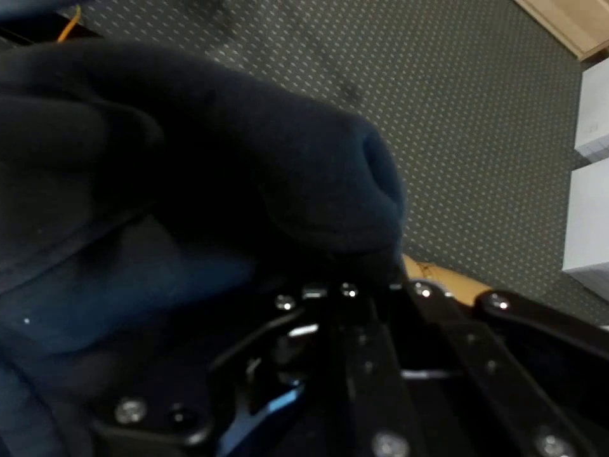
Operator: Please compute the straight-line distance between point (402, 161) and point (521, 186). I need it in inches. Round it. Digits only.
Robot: 19
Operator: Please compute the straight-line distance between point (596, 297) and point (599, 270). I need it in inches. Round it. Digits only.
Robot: 6
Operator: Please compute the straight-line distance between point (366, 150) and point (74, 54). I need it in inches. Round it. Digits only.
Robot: 4
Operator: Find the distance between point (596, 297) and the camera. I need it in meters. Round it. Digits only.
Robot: 1.60
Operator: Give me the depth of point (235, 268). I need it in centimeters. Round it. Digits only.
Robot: 15
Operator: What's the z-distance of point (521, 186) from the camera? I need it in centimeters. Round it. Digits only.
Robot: 155
